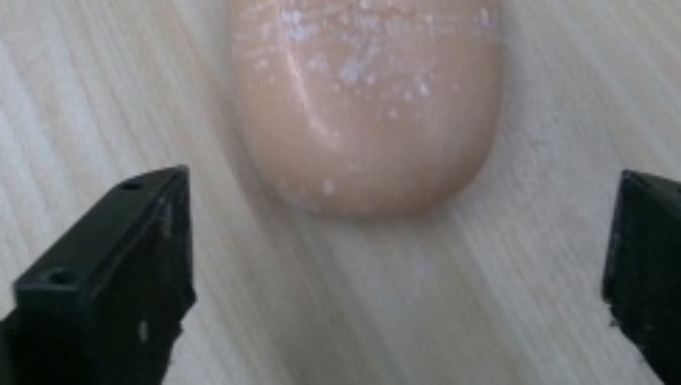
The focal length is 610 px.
[request] Let me know the depth of pixel (542, 277). Give it in cm.
[reply] 13.9
[request] What depth does the camera see pixel (73, 115) at? Give it in cm.
[reply] 13.9
[request] Pixel (216, 82) — depth? Give it in cm.
[reply] 14.1
[request] Guess how far pixel (542, 160) is from the lens. Give it in cm.
[reply] 14.3
[request] For the log: distance between pixel (40, 163) and pixel (542, 160)? Give it in cm.
[reply] 11.6
[request] If you measured straight from pixel (542, 277) to pixel (73, 115) with a ruler, what would you get? Give it in cm.
[reply] 11.4
[request] Pixel (442, 213) to pixel (199, 291), how far? Give it in cm.
[reply] 5.7
